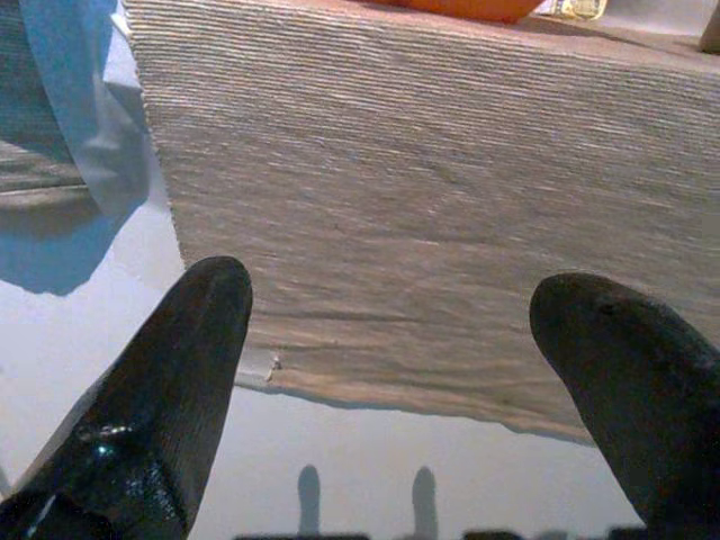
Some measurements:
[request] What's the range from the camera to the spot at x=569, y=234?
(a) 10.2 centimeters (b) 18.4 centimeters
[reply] b
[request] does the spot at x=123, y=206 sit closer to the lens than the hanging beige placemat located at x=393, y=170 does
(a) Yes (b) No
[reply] b
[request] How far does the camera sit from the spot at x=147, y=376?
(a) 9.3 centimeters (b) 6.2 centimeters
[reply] b
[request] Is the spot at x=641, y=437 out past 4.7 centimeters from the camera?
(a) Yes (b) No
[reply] a
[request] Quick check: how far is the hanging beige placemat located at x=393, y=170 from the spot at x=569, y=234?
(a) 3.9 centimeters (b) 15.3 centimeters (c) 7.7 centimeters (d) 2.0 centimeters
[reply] c
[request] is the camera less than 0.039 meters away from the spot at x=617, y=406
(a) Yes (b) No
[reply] b
